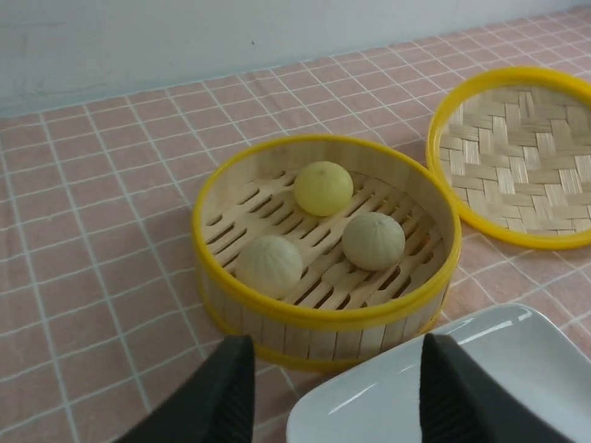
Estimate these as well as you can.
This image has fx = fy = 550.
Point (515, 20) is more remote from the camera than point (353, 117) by 0.276 m.
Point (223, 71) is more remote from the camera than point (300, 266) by 0.307 m.
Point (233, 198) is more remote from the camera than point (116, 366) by 0.101 m.
